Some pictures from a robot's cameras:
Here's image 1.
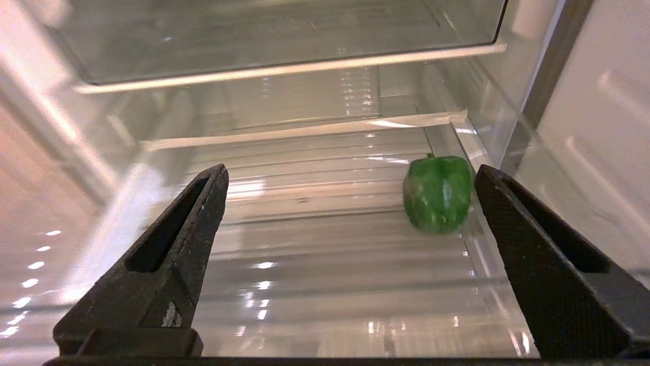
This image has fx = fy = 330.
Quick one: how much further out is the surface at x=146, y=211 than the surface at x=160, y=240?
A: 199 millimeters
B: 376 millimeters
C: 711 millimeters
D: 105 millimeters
B
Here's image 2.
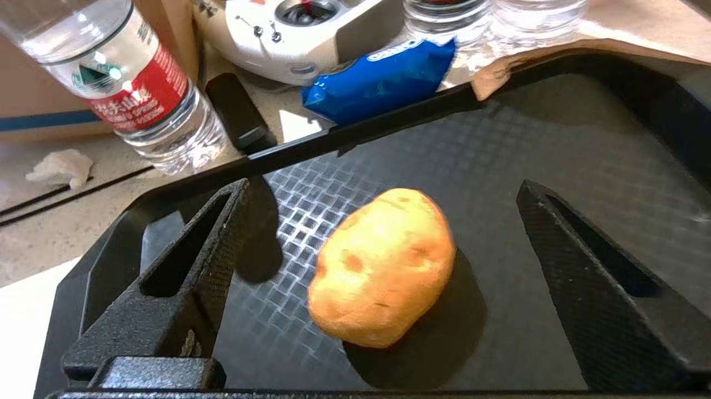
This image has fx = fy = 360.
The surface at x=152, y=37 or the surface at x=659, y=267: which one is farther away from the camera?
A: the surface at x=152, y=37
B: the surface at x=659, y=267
A
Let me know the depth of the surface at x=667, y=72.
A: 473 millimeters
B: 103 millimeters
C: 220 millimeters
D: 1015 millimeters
C
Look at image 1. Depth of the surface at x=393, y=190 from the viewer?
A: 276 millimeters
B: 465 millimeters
B
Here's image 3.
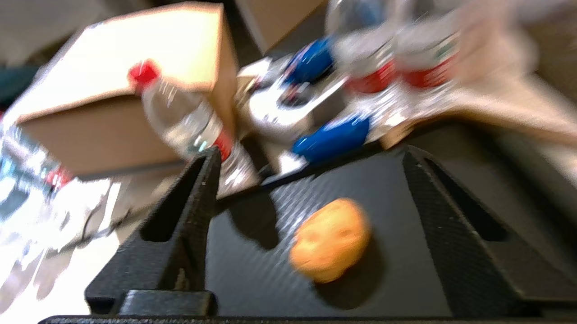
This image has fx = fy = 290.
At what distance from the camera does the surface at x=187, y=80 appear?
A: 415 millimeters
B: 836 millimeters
A
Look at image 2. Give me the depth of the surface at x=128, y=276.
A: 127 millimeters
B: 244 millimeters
B
